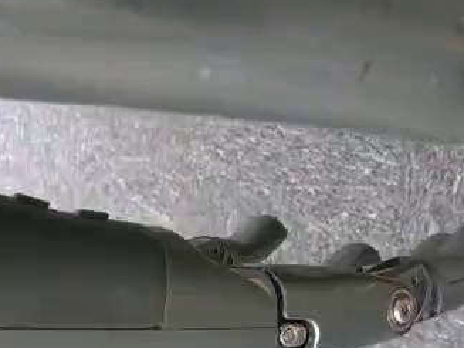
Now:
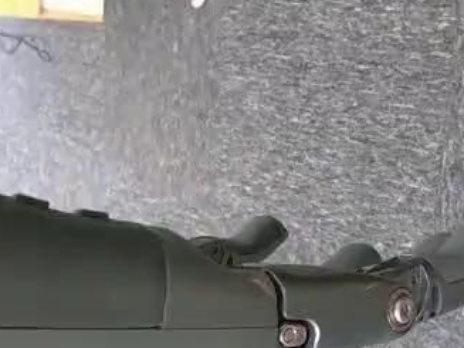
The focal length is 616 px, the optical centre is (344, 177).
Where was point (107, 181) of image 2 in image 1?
[82, 137]
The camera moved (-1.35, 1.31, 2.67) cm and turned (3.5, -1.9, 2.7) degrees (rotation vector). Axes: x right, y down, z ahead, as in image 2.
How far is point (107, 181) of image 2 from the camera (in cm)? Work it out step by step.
In image 1: (82, 137)
Lens distortion: small
Without the rotation = (82, 137) rotated by (-3.5, 1.9, -2.7) degrees = (105, 187)
Shift in y = 187 − 181 = 6 px, too small to triangulate
Estimated depth ≈ 130.7 cm
